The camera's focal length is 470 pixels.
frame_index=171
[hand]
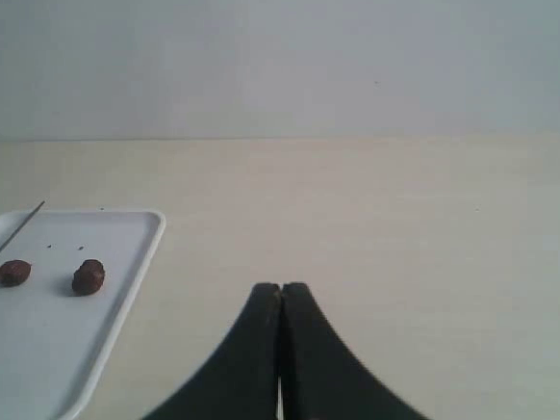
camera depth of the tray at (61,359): 14.2 inches
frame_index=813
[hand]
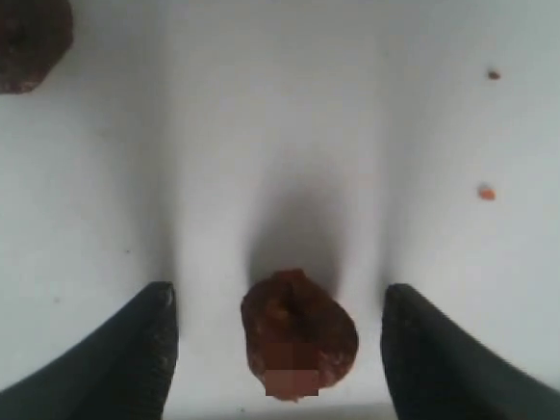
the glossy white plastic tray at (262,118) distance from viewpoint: 5.1 inches
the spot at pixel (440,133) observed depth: 5.2 inches
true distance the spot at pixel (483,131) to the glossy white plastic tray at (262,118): 2.5 inches
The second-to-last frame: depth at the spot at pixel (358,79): 25.1 inches
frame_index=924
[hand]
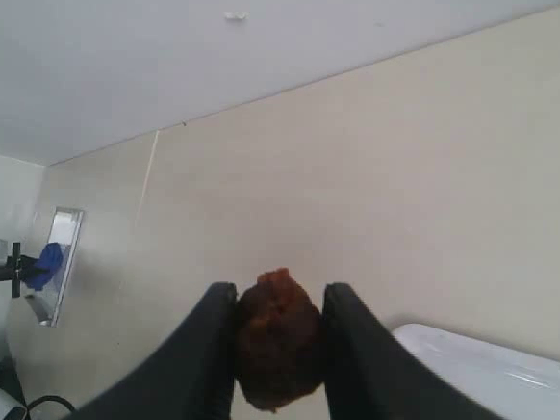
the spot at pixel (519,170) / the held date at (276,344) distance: 9.8 inches
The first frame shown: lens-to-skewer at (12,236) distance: 19.4 inches
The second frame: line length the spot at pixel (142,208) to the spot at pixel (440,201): 3.2 inches
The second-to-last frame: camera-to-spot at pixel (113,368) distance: 3.1 inches
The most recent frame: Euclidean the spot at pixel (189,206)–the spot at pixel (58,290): 29.4 inches
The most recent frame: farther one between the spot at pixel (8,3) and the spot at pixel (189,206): the spot at pixel (189,206)
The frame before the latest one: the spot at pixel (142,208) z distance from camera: 5.0 inches
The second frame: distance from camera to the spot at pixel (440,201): 5.3 inches
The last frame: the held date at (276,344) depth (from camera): 4.1 inches
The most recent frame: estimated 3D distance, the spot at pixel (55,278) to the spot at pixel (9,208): 33.5 inches
